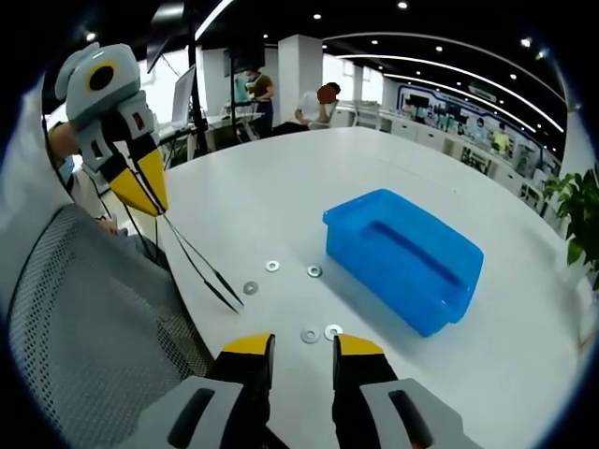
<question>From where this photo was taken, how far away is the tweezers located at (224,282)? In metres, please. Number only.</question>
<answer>0.186</answer>
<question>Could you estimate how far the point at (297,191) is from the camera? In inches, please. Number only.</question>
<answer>13.6</answer>
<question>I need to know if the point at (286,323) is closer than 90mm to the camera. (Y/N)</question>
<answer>N</answer>
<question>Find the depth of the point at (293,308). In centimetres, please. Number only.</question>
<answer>17.8</answer>
